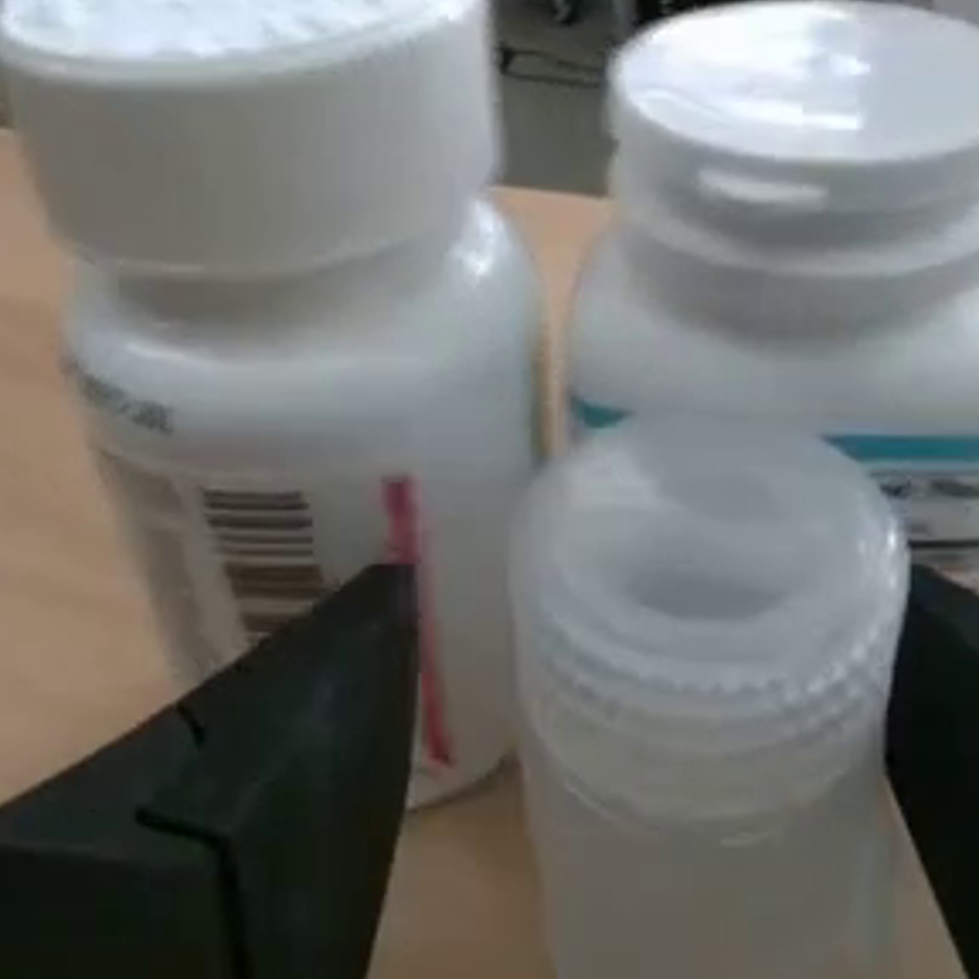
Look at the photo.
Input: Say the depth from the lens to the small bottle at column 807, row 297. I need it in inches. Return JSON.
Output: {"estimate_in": 3.8}
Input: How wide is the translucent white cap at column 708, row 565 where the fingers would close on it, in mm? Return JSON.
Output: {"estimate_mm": 30}
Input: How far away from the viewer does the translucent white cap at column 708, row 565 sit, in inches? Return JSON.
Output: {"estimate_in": 3.5}
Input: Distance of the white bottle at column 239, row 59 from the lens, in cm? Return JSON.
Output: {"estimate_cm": 8.4}
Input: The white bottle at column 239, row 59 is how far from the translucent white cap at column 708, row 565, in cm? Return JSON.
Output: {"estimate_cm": 5.4}
